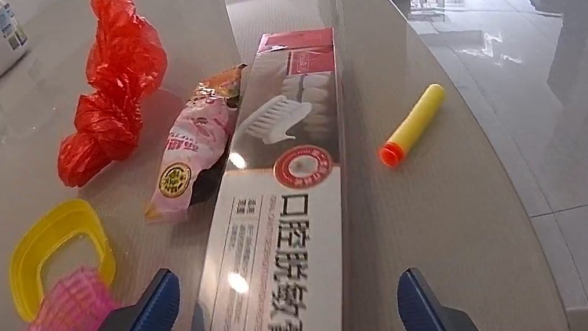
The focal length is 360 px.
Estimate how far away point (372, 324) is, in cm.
14.2
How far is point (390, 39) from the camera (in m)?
0.280
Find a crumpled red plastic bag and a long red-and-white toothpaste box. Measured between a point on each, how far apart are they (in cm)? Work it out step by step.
Crumpled red plastic bag: pixel (113, 86), depth ≈ 20.9 cm
Long red-and-white toothpaste box: pixel (281, 173), depth ≈ 15.2 cm
Difference in the image plane ≈ 12.9 cm
Depth difference = 20.9 - 15.2 = 5.7 cm
Total distance = sqrt(difference in the image plane^2 + depth difference^2) = sqrt(12.9^2 + 5.7^2) = 14.1 cm
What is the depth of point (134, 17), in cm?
20.6
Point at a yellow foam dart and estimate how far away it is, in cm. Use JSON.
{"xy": [414, 124], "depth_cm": 19.2}
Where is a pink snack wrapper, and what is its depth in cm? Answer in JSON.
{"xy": [194, 150], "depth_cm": 18.9}
